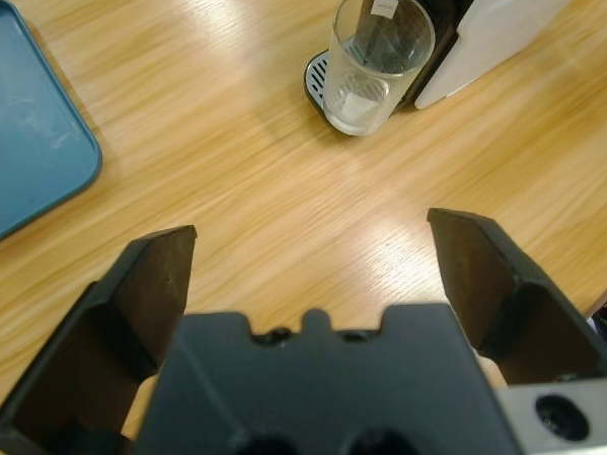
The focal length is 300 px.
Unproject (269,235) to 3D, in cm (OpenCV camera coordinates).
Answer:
(-3.3, 0.8, 28.5)

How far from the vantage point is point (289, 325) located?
26.8 cm

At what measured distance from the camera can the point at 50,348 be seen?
6.1 centimetres

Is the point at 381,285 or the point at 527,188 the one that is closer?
the point at 381,285

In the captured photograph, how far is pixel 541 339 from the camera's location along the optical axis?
69 mm

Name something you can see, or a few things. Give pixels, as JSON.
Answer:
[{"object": "tumbler", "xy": [377, 62]}]

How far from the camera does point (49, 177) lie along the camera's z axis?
0.275 m

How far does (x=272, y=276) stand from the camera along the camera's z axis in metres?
0.277

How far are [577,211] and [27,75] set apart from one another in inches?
22.76

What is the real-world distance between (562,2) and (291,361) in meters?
0.409

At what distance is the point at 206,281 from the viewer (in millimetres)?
270

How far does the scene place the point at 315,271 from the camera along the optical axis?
28.1cm

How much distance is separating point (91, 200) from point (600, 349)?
1.107 ft

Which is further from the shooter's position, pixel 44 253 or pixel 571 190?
pixel 571 190

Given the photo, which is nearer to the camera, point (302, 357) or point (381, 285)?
point (302, 357)

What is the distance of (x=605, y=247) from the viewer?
1.032 ft

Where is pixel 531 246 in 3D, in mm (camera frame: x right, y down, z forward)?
(236, 20, 307)

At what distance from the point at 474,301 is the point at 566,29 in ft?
1.587
